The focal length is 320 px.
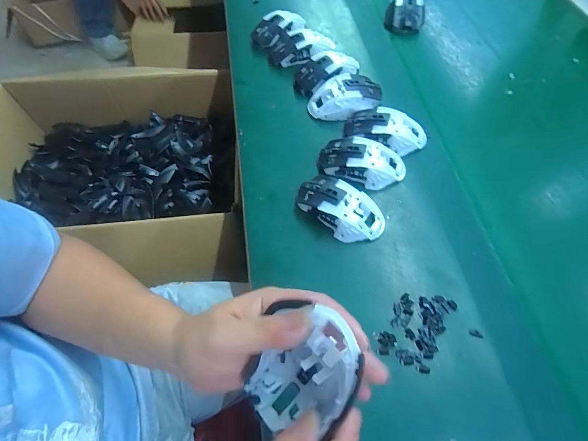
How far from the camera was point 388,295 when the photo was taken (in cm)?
37.2

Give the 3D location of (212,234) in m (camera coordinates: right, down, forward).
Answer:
(-0.145, 0.026, 0.574)

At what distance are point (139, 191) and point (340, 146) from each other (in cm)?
43.0

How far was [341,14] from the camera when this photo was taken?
2.060 ft

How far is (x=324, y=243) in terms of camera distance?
41.4cm

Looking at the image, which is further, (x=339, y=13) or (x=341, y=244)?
(x=339, y=13)

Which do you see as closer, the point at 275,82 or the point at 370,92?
the point at 370,92

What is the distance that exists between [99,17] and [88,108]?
1.276m

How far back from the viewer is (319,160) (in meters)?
0.458

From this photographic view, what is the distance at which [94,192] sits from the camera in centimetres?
66.6

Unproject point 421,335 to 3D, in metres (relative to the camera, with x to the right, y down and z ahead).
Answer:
(0.138, 0.124, 0.346)

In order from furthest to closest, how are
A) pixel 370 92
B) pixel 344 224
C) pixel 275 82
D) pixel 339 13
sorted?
pixel 339 13
pixel 275 82
pixel 370 92
pixel 344 224

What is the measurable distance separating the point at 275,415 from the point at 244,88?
0.498 metres

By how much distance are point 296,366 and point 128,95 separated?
0.747 meters

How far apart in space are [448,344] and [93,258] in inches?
15.14

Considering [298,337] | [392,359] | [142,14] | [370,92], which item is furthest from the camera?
[142,14]

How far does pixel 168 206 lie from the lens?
651 mm

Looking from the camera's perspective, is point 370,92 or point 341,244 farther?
point 370,92

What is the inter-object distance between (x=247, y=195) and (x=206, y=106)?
42.2 cm

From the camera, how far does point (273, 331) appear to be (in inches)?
7.74

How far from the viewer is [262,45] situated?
1.959 feet

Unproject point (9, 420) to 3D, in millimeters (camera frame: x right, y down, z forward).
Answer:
(-202, 142, 228)

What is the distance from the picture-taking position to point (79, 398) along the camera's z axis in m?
0.308
